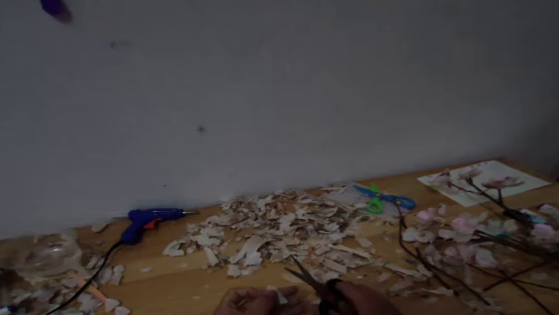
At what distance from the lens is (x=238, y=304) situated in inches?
12.27

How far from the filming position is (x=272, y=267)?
0.434 meters

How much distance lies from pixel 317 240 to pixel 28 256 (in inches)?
18.96

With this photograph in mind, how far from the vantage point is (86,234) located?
54.5 cm

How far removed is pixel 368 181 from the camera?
0.682 meters

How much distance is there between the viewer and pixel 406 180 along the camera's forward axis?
0.670 metres

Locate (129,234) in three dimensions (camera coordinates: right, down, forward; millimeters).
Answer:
(-263, 173, 519)

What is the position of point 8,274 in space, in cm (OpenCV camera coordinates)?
(-43.6, 24.0, 45.0)

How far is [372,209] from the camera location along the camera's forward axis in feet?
1.837

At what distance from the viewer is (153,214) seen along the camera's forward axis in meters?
0.574

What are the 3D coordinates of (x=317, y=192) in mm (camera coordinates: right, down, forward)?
(77, 94, 636)

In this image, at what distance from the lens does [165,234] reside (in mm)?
535

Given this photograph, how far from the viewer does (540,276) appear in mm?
387
